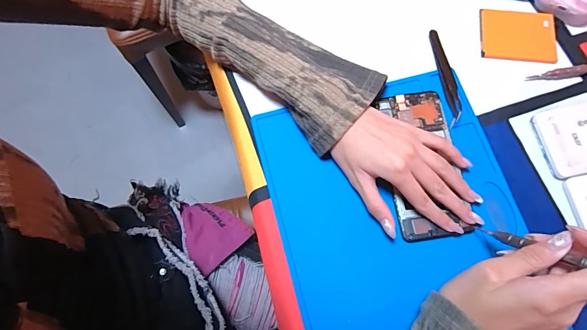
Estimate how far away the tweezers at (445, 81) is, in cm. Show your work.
Edge pixels: (434, 30), (458, 118)
Real span parallel to the image plane ≈ 10.0 cm
Span in pixels = sqrt((458 - 434)^2 + (118 - 30)^2) = 91 px
Focal length ≈ 340 px
Distance = focal length * real span / span in pixels = 340 * 10.0 / 91 = 37.4 cm
